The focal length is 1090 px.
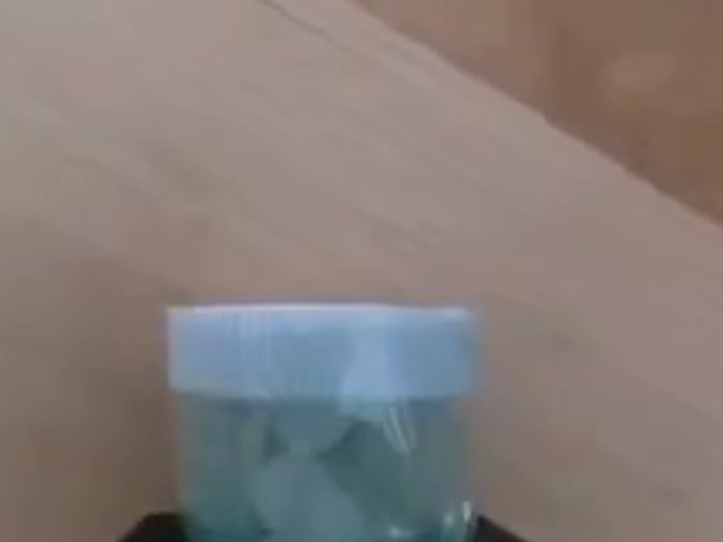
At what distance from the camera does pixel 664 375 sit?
0.109 m

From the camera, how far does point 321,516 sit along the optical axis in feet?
0.299

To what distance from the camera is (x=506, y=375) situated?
10.7 cm

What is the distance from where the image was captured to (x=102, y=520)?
10.0cm

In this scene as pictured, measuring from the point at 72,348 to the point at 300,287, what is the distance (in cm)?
2.2

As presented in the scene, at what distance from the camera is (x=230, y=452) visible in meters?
0.093

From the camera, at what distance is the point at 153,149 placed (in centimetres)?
10.3

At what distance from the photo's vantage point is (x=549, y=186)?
0.109 metres

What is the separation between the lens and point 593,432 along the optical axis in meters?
0.108

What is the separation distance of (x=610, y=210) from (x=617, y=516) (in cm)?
3.0

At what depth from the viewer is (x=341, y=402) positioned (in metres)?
0.091

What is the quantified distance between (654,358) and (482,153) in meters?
0.026

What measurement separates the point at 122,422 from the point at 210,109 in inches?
1.21

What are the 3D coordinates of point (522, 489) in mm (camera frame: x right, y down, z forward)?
(15, 21, 107)

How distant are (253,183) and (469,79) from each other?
2.3 centimetres

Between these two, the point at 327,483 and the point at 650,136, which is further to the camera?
the point at 650,136

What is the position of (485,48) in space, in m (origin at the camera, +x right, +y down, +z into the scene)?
(0.011, -0.021, 0.109)

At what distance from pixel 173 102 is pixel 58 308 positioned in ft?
0.073

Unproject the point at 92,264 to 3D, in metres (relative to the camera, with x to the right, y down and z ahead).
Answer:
(-0.025, -0.001, 0.101)
